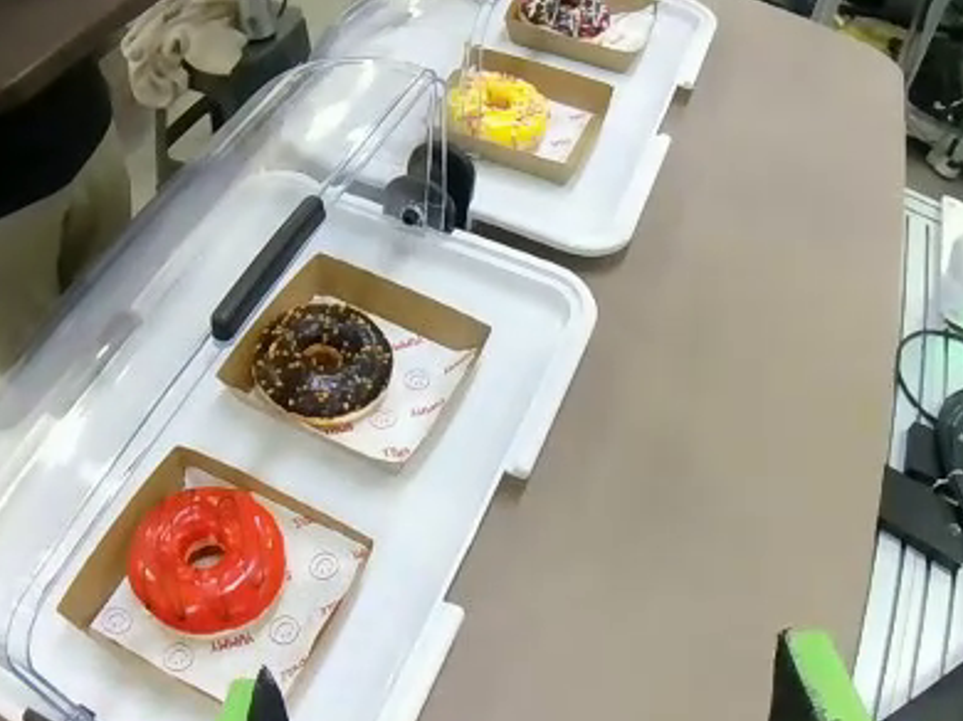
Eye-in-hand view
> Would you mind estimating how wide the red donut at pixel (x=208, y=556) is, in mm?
It's about 91 millimeters across.
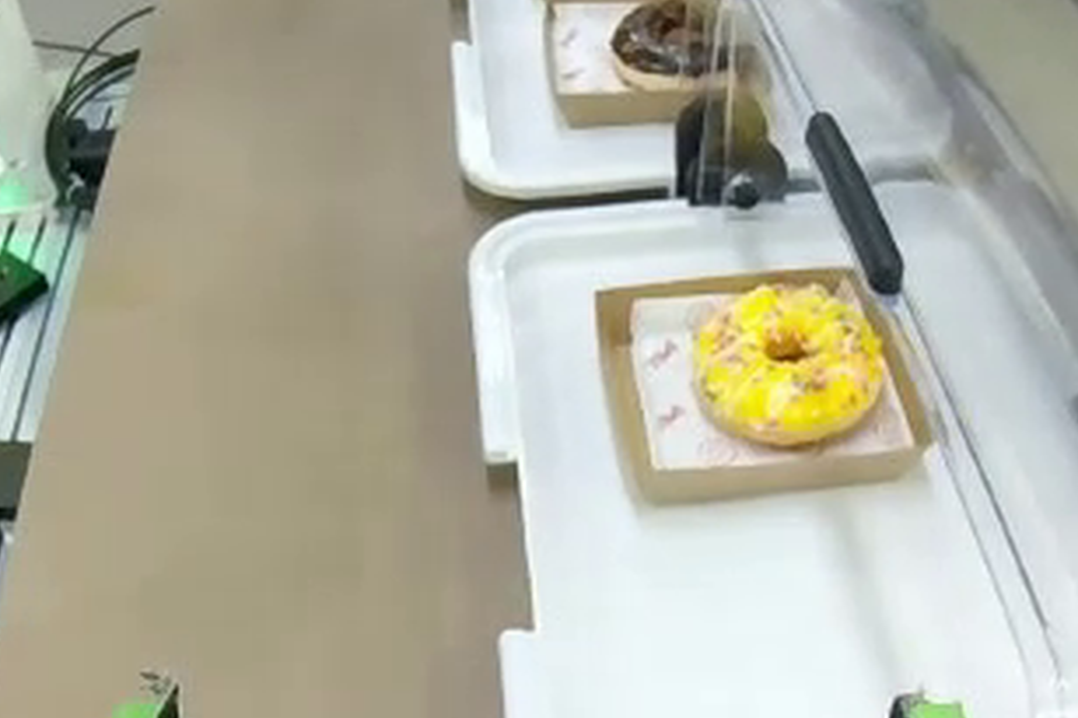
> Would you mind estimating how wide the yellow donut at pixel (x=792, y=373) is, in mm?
It's about 91 millimeters across.
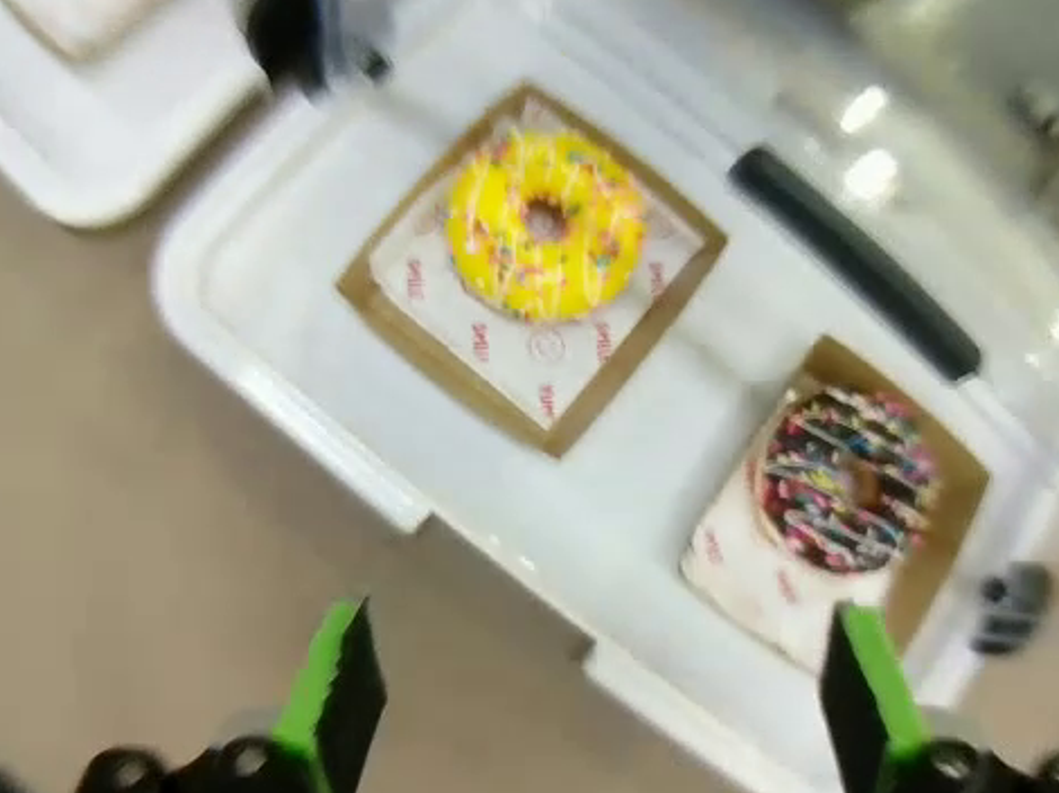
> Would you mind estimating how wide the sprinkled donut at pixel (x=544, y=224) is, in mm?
It's about 92 millimeters across.
